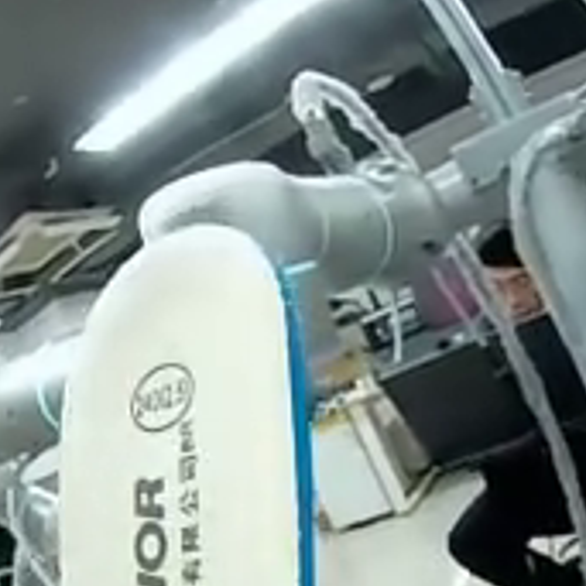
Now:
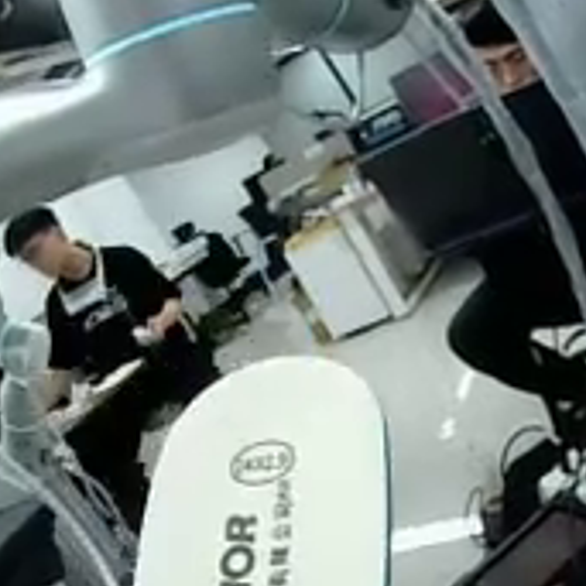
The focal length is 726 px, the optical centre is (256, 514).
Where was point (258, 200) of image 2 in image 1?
hidden
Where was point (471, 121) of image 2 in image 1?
[487, 355]
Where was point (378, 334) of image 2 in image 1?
[380, 528]
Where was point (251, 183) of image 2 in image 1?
hidden
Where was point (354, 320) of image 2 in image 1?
[357, 512]
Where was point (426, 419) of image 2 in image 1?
out of view
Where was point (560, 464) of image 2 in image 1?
out of view
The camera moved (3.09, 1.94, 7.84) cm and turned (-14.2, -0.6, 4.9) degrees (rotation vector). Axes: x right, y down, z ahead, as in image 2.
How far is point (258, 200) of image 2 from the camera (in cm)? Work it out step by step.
Same point in image 1: hidden, so can't triangulate
Depth by eye ≈ 609.8 cm
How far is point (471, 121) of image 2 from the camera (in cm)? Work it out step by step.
Same point in image 1: (487, 355)
Lens distortion: too large to triangulate
Depth by eye ≈ 86.9 cm
